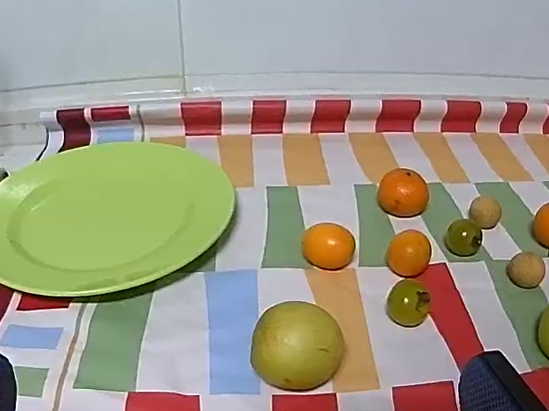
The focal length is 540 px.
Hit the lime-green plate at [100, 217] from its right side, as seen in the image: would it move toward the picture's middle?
no
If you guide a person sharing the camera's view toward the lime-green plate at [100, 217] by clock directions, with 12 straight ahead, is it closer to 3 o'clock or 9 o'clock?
9 o'clock
